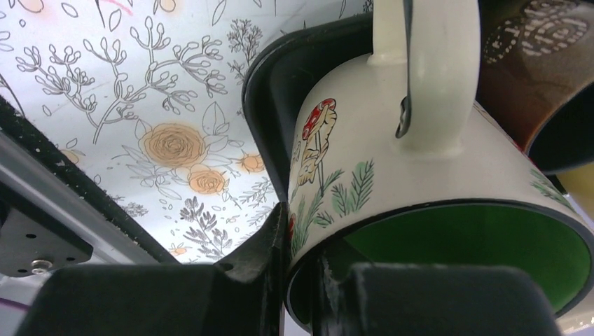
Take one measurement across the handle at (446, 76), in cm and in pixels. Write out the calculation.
Physical span ≈ 1.7 cm
Endpoints: (407, 75), (477, 77)
Span in pixels = √((477 − 407)² + (77 − 75)²) = 70 px
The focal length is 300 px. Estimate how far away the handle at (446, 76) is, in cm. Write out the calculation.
Distance = focal length × physical span / span in pixels = 300 × 1.7 / 70 = 7.3 cm
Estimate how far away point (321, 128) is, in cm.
12.1
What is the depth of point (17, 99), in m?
0.157
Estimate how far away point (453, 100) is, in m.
0.077
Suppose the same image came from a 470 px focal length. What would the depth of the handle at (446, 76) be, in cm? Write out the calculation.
Distance = focal length × physical span / span in pixels = 470 × 1.7 / 70 = 11.4 cm
